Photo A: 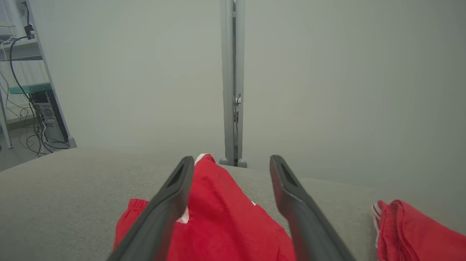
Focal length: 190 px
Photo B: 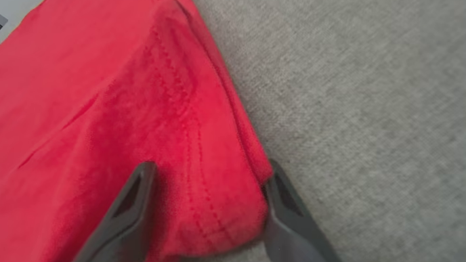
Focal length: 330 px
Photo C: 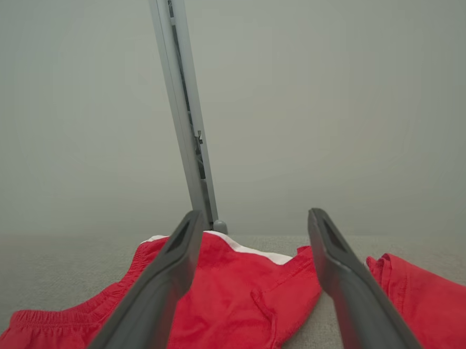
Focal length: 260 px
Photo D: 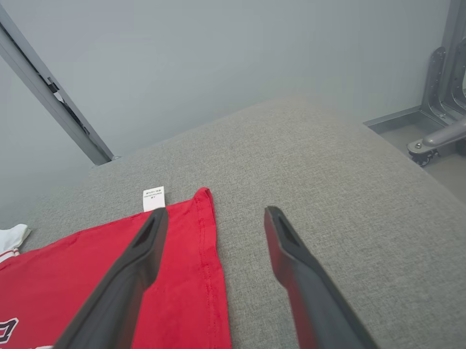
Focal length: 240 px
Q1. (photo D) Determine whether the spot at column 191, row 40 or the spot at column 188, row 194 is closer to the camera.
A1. The spot at column 188, row 194

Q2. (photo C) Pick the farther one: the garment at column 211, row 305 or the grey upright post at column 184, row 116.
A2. The grey upright post

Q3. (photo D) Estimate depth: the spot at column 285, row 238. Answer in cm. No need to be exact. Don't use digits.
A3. Nine centimetres

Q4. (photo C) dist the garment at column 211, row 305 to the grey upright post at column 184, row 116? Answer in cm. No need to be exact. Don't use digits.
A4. Fifty centimetres

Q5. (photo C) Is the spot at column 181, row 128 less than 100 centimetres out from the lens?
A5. Yep

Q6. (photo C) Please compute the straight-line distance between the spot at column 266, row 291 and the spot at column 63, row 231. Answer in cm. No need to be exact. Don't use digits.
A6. Eighty-six centimetres

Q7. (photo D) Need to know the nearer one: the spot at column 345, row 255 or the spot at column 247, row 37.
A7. The spot at column 345, row 255

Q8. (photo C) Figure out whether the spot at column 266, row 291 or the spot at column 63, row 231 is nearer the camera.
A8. The spot at column 266, row 291

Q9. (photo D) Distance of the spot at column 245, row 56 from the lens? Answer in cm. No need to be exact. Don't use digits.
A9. Sixty centimetres

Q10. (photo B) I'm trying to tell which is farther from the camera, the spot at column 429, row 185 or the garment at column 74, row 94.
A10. The garment at column 74, row 94

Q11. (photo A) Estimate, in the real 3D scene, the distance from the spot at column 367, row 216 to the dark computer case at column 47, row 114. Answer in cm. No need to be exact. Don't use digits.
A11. One hundred eighty-eight centimetres

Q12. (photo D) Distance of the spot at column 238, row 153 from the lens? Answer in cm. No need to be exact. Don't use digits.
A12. Thirty-two centimetres

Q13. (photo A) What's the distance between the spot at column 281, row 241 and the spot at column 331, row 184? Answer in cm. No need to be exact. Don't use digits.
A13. Twenty-two centimetres

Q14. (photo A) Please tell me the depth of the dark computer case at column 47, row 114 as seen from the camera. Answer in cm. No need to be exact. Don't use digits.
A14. One hundred thirty-one centimetres

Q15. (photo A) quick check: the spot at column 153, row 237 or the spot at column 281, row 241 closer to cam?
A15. The spot at column 153, row 237

